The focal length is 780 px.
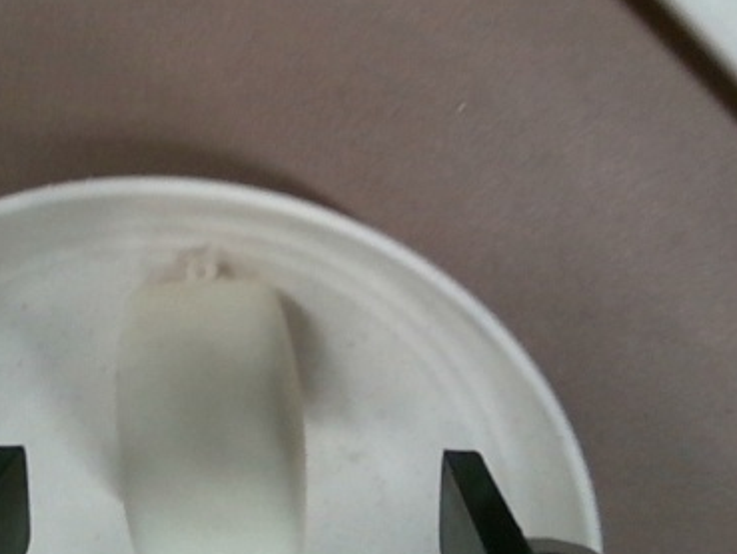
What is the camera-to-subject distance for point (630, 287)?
192 mm

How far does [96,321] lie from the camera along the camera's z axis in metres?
0.169

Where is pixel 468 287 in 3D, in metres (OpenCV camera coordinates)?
(0.023, 0.002, 0.185)

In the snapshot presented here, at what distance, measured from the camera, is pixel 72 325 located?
0.552 feet

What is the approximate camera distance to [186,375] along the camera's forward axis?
164 millimetres

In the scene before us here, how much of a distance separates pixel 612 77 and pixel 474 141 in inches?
1.33

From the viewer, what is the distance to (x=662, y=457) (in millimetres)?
206

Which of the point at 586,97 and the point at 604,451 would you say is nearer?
the point at 586,97

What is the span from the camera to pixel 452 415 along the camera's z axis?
0.614 ft

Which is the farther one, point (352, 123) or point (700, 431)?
point (700, 431)

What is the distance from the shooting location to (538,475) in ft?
0.618

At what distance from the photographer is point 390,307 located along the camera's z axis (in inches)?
6.99

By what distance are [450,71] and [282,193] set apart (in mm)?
46

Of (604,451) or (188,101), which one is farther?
(604,451)

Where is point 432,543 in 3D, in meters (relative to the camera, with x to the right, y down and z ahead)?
(0.015, 0.064, 0.196)

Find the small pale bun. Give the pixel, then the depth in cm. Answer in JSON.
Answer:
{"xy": [208, 423], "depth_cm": 16.5}

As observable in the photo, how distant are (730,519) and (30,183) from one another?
0.192m

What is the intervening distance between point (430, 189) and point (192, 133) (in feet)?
0.180
